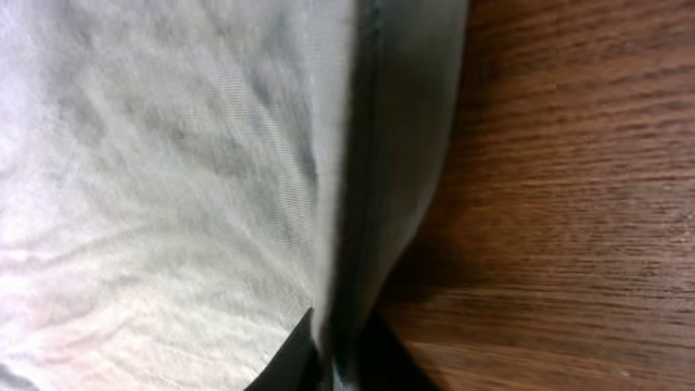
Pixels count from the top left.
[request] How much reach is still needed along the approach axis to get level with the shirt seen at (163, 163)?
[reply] 2.2 cm
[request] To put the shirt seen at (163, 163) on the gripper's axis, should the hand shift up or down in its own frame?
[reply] Up
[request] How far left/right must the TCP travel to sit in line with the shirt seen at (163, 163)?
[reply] Left: 5.1 cm
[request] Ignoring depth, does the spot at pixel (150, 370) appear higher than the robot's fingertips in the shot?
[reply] No
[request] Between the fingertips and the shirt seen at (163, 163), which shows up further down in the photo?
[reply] The fingertips
